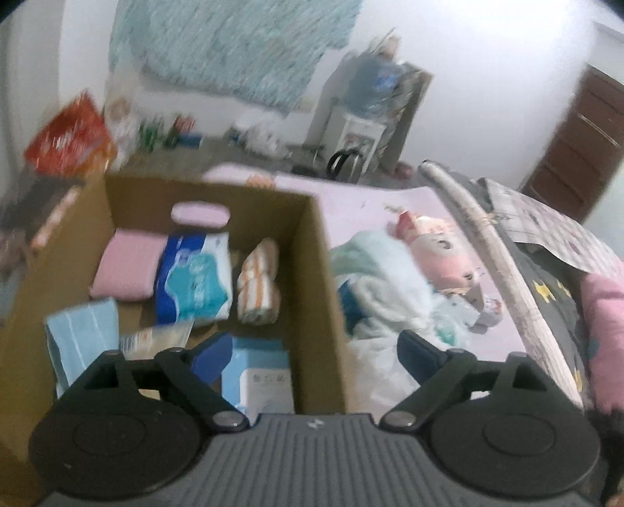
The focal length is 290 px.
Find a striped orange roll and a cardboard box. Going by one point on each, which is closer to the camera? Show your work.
Striped orange roll: at (259, 289), depth: about 31.9 cm
Cardboard box: at (316, 273), depth: about 28.8 cm
Comparison: 28.8 < 31.9
Answer: cardboard box
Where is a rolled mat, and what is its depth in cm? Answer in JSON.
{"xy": [495, 250], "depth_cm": 55.9}
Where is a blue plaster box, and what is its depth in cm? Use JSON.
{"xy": [261, 374], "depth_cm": 28.1}
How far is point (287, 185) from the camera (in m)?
0.589
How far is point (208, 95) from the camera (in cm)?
147.1
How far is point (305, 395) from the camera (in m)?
0.255
